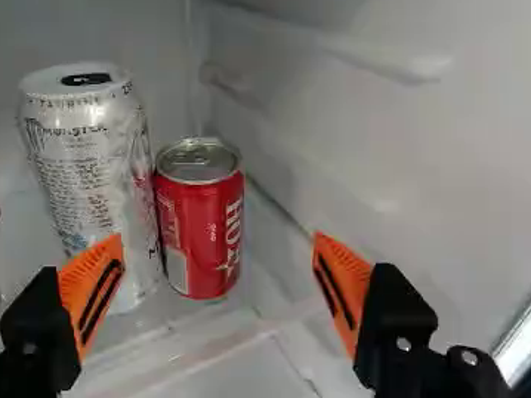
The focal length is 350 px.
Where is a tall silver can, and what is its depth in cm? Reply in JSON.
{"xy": [83, 156], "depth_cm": 17.5}
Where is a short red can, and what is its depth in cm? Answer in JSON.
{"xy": [200, 219], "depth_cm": 21.1}
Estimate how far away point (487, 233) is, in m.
0.170
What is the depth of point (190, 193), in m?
0.203
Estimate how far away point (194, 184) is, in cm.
20.1
